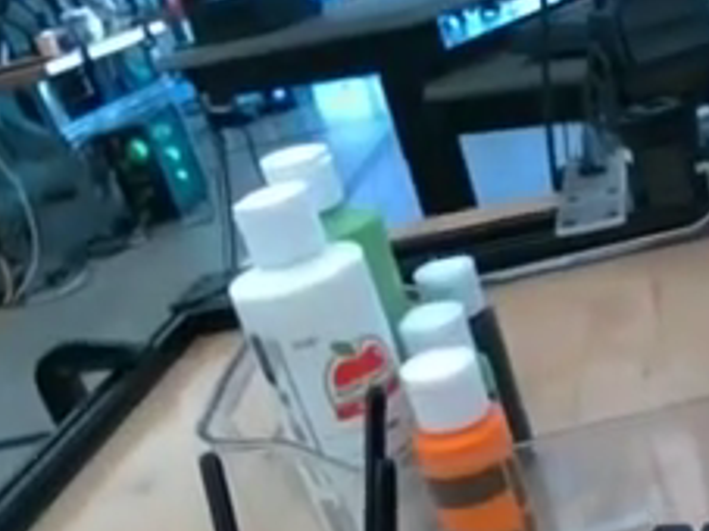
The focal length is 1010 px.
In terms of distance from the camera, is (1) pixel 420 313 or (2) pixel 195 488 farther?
(2) pixel 195 488

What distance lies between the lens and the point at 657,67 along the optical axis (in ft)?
2.149

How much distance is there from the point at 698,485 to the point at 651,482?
1.6 cm

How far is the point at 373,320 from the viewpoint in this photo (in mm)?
382

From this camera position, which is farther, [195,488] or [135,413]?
[135,413]

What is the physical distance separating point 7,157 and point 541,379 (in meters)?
4.417

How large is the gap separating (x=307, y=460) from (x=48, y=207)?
4603 mm

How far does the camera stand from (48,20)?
5.015 meters

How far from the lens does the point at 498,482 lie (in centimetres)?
35.1

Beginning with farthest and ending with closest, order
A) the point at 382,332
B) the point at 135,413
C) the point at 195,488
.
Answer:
the point at 135,413 → the point at 195,488 → the point at 382,332

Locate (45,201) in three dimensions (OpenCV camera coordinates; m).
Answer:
(-1.272, -0.253, 4.795)

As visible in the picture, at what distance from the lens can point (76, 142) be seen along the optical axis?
16.125ft

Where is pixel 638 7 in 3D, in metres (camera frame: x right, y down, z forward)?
(0.181, -0.165, 0.642)

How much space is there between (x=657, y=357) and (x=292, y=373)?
24.2 centimetres

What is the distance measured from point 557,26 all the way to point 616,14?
1.655 ft

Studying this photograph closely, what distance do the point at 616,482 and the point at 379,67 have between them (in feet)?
3.117

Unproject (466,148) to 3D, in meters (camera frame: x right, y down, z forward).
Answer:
(0.137, -0.139, 1.228)

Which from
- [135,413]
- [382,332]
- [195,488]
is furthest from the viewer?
[135,413]

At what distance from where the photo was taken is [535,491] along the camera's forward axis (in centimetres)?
34.6

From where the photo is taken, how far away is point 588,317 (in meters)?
0.613

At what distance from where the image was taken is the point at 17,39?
192.74 inches

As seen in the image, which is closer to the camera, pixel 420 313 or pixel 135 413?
pixel 420 313

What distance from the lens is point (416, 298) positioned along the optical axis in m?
0.483
